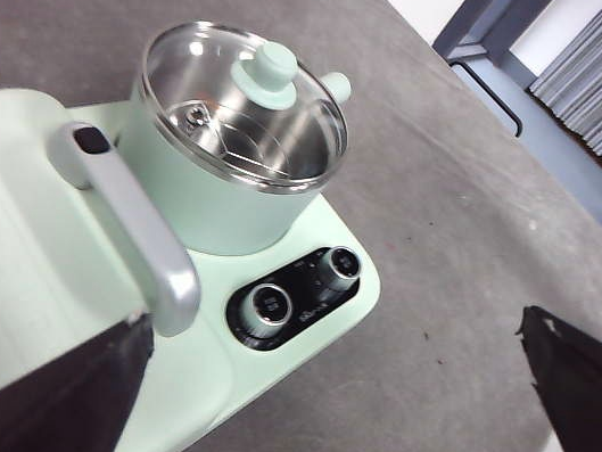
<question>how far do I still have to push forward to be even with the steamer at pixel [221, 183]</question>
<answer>20.3 centimetres</answer>
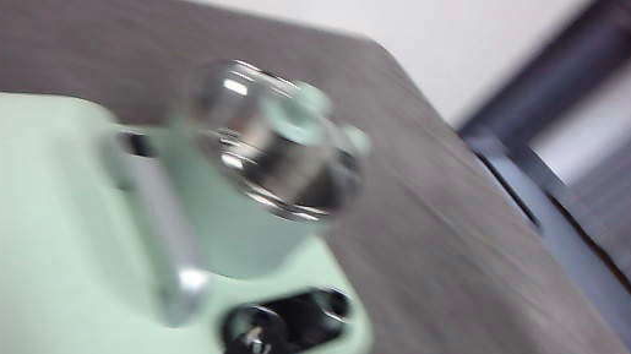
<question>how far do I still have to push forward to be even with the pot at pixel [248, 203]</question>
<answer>24.8 centimetres</answer>
